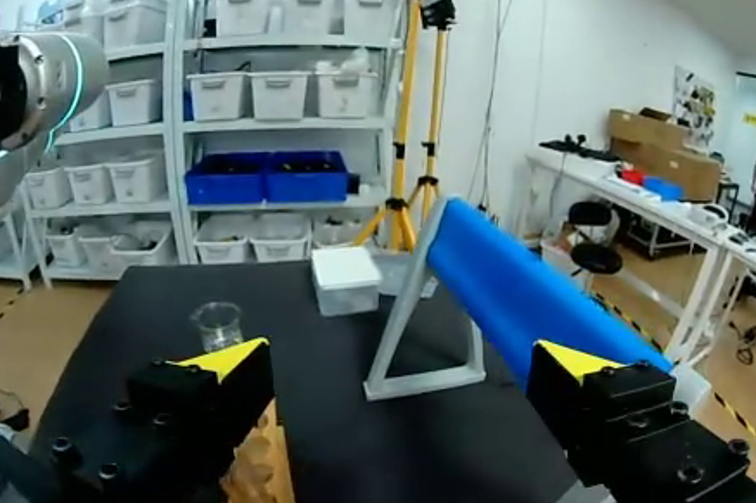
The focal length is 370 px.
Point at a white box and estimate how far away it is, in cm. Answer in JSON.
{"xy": [348, 277], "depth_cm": 59.1}
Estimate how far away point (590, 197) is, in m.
3.005
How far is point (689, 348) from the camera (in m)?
1.382
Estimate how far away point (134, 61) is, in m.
1.629
